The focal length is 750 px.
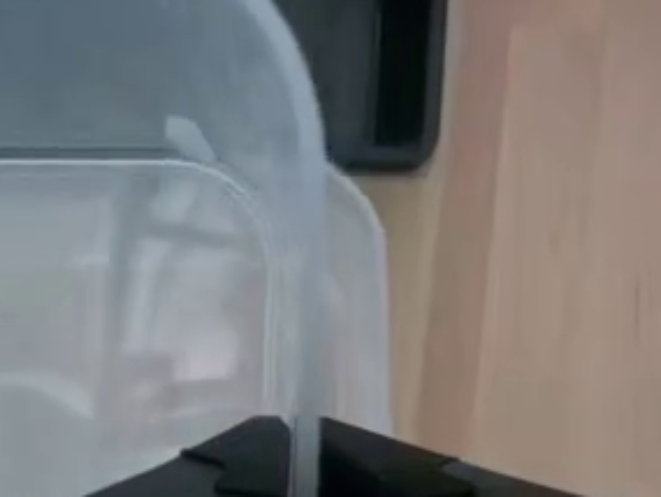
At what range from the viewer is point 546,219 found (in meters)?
0.392

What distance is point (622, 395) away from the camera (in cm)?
37.3

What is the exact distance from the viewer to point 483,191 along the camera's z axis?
397mm

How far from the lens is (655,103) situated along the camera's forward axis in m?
0.403

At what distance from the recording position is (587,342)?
37.9 cm

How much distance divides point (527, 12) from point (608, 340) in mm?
172

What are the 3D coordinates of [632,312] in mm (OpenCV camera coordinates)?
(143, 32, 382)

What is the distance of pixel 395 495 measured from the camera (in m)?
0.071

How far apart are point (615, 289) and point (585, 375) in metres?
0.044

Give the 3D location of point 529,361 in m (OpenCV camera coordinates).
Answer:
(0.096, 0.056, 0.378)

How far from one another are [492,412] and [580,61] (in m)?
0.182

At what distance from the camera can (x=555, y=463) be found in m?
0.365

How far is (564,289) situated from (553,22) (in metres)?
0.138

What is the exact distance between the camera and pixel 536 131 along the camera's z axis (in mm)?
402

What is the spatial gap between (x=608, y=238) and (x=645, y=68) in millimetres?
89

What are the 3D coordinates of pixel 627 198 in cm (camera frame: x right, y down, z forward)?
(14.3, -2.3, 39.3)

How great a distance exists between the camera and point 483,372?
14.87 inches

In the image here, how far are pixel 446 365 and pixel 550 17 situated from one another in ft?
0.612
